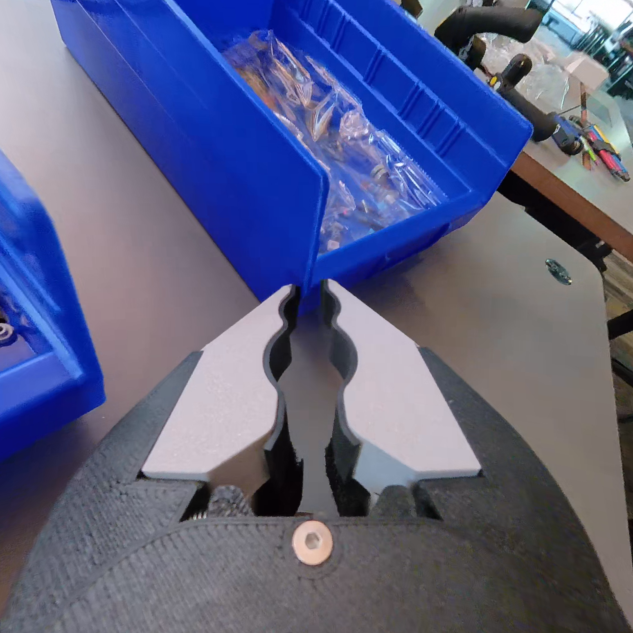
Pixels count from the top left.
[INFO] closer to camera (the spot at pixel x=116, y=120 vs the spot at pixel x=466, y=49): the spot at pixel x=116, y=120
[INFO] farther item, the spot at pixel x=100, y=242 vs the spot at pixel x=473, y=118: the spot at pixel x=473, y=118
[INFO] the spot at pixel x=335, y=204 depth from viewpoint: 10 inches
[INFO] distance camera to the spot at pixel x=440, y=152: 11 inches
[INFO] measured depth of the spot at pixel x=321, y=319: 8 inches
